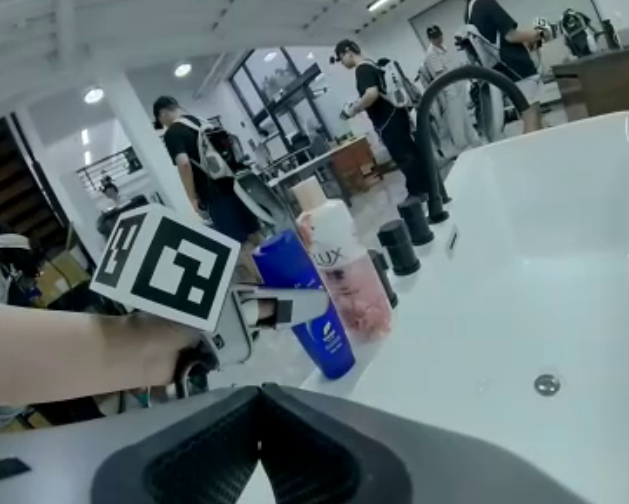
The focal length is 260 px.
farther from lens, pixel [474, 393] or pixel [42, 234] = Pixel [42, 234]
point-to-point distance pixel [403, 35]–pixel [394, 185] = 3.45 m
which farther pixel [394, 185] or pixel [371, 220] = Pixel [394, 185]
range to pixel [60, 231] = 2.33 m
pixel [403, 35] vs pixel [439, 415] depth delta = 4.05 m
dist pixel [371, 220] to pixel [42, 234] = 3.85 m
